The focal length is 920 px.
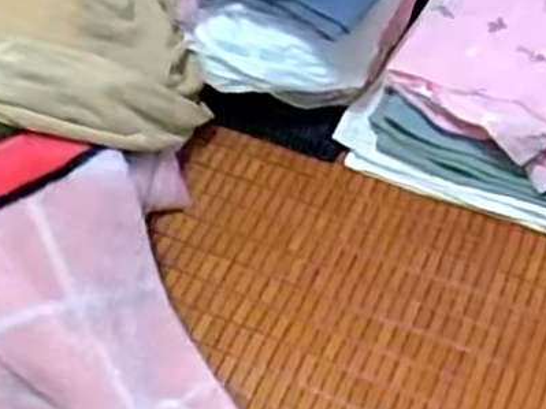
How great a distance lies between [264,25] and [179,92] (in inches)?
4.45

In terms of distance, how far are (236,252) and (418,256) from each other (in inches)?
7.46

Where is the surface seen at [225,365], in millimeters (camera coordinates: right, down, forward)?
(-45, 154, 881)

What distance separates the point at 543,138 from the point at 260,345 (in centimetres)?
34.6

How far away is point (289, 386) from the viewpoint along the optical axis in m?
0.87

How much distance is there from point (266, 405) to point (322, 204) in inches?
9.71

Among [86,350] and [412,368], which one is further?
[412,368]

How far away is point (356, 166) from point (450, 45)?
0.17 m

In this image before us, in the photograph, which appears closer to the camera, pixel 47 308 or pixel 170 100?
pixel 47 308

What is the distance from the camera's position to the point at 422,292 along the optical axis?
0.93 meters

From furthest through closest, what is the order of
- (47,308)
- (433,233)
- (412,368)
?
(433,233) → (412,368) → (47,308)

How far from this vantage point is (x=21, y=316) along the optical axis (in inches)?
31.01

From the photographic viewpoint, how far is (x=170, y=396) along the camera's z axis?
83.2cm

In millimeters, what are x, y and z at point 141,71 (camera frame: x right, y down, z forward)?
(-130, -132, 939)

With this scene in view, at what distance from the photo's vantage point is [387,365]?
881 millimetres

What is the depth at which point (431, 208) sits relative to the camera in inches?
38.85

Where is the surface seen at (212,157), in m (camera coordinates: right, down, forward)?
(-0.066, -0.051, 1.039)

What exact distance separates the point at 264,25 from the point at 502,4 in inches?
10.51

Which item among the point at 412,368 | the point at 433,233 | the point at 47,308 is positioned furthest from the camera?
the point at 433,233

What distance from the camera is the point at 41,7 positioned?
0.92m

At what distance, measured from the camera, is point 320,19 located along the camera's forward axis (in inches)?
35.42

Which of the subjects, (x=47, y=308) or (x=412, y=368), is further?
(x=412, y=368)

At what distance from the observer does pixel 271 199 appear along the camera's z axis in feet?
3.29
